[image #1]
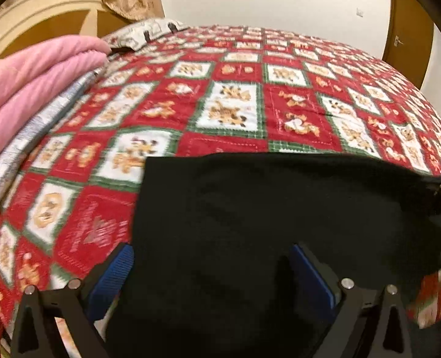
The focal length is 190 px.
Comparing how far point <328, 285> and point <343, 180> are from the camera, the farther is point <343, 180>.
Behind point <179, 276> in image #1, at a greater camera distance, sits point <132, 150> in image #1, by 3 inches.
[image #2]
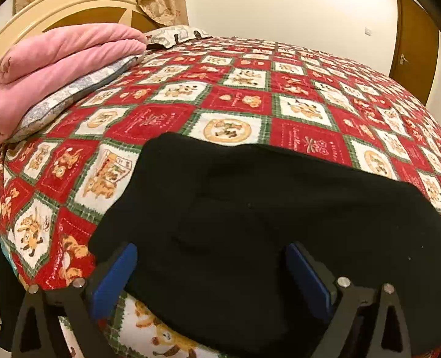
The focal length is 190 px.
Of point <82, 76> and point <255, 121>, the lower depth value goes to point <255, 121>.
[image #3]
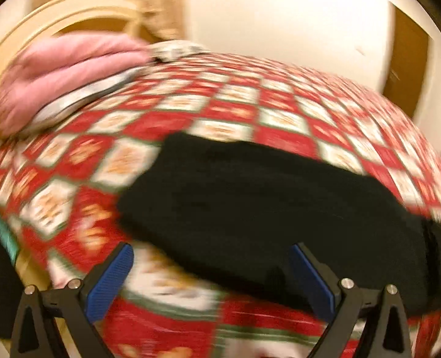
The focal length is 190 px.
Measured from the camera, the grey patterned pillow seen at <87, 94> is 14 inches away.
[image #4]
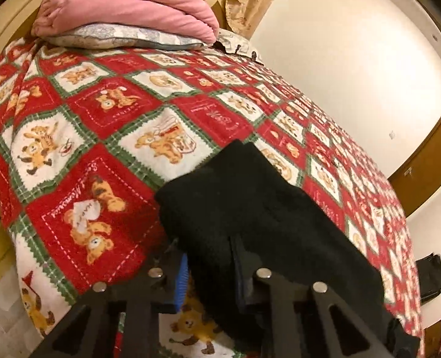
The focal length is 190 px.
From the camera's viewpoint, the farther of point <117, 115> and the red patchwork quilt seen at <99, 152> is point <117, 115>.
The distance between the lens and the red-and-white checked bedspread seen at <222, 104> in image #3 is 13 inches.
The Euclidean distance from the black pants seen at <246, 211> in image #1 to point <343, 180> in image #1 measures 4 inches.
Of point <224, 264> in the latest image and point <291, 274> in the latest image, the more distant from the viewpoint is point <291, 274> in the latest image.
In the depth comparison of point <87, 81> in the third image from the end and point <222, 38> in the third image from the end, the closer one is point <87, 81> in the third image from the end.
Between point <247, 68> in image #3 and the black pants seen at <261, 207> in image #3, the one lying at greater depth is point <247, 68> in image #3.
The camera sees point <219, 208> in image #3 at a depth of 6 inches.
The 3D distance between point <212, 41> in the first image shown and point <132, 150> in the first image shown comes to 21 inches.
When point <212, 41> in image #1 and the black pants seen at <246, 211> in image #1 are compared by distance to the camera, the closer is the black pants seen at <246, 211> in image #1.
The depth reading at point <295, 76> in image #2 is 14 inches.
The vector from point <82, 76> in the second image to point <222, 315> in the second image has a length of 21 inches.
